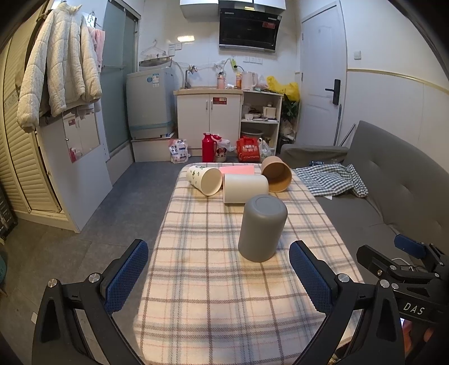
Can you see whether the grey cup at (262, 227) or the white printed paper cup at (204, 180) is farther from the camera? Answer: the white printed paper cup
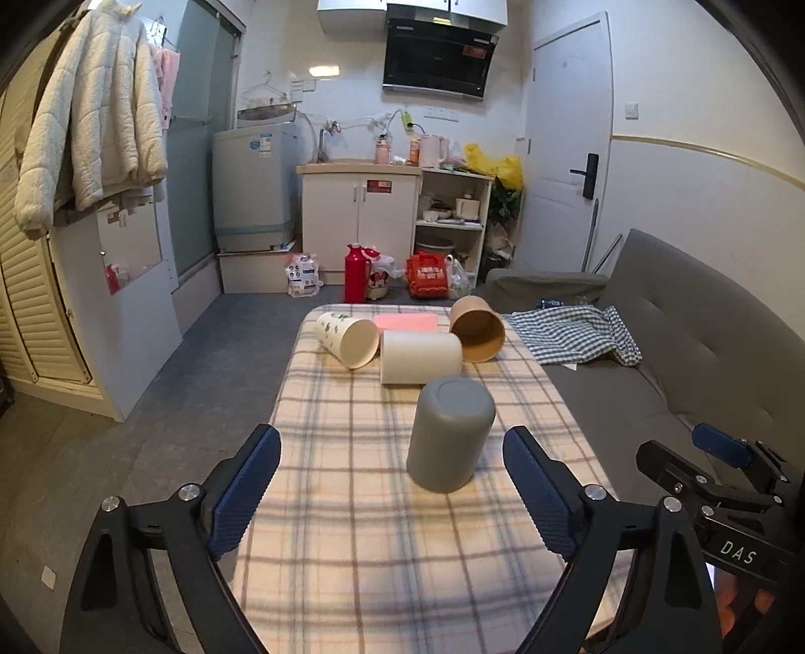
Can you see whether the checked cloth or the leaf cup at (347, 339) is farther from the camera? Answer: the leaf cup
